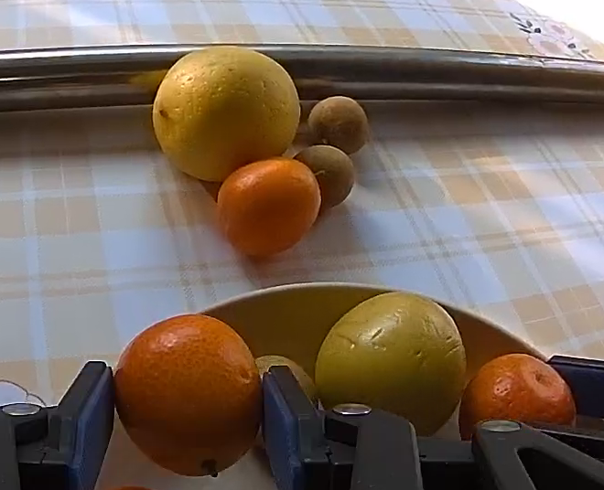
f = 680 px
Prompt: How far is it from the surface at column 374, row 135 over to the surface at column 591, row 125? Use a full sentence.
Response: The direct distance between the surface at column 374, row 135 and the surface at column 591, row 125 works out to 16 cm.

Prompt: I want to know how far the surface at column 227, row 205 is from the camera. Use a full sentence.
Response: Along the camera's viewing axis, the surface at column 227, row 205 is 25 cm out.

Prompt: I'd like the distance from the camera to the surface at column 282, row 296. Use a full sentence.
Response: The depth of the surface at column 282, row 296 is 22 cm.

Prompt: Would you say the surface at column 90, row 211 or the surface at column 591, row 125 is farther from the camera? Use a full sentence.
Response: From the camera's viewpoint, the farther of the surface at column 90, row 211 and the surface at column 591, row 125 is the surface at column 591, row 125.

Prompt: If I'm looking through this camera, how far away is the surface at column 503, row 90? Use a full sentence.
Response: From the lens, the surface at column 503, row 90 is about 37 cm away.

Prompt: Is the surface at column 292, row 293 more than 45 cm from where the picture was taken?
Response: no

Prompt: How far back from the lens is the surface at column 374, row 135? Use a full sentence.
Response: The distance between the lens and the surface at column 374, row 135 is 34 cm.

